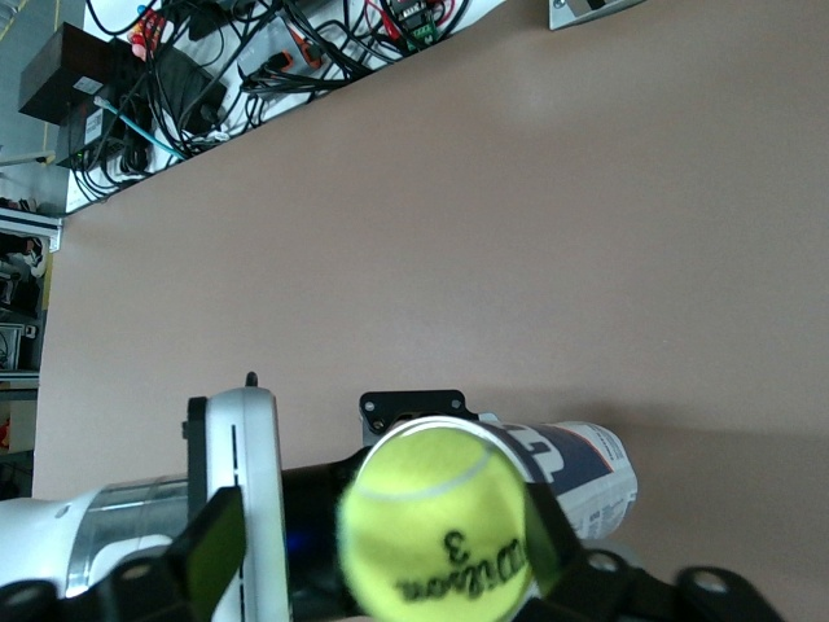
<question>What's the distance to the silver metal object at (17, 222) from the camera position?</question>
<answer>It's about 100.7 cm away.</answer>
